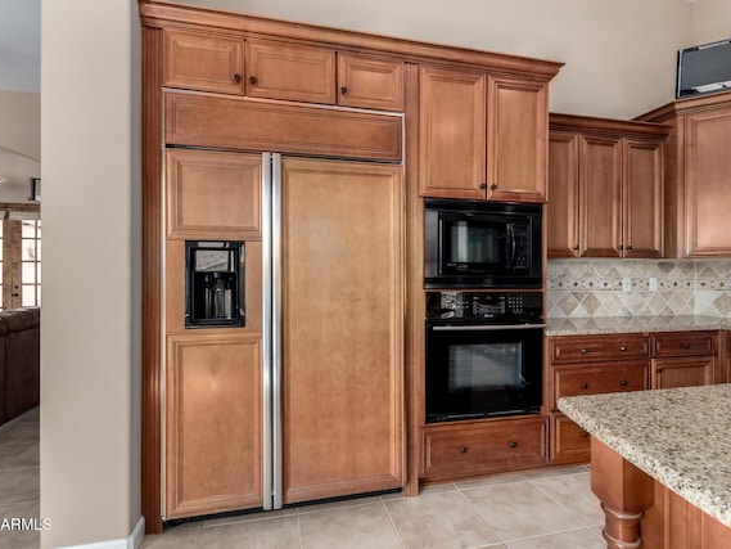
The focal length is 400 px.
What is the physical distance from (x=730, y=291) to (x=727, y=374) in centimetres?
85

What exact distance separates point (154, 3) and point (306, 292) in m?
1.56

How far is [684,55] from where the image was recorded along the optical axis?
9.96 feet

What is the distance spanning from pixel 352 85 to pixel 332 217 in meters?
0.74

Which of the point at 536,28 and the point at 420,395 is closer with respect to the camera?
the point at 420,395

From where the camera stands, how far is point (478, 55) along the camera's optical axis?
2.33 meters

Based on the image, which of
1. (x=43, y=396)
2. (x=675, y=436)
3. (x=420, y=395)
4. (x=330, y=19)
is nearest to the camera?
(x=675, y=436)

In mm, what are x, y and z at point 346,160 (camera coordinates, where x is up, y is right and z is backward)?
(616, -103, -2176)

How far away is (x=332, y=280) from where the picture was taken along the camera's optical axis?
216cm

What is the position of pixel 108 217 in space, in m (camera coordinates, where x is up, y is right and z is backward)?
(0.25, -1.16, -1.84)

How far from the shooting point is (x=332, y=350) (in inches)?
85.2

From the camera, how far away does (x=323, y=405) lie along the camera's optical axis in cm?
215

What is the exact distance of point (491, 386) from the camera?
2.43 meters

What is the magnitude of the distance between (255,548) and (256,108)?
2.13 meters

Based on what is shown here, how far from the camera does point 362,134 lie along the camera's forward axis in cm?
219

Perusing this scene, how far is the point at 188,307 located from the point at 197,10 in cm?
144

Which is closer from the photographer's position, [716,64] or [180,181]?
[180,181]

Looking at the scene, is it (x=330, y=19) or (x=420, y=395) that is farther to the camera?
(x=330, y=19)

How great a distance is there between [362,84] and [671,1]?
3.32 meters

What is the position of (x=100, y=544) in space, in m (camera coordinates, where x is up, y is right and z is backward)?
(-1.21, -1.18, -1.82)

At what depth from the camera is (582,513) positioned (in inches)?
83.6

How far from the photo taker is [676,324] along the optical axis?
278 cm

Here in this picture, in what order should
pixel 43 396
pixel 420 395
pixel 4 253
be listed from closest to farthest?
1. pixel 43 396
2. pixel 420 395
3. pixel 4 253
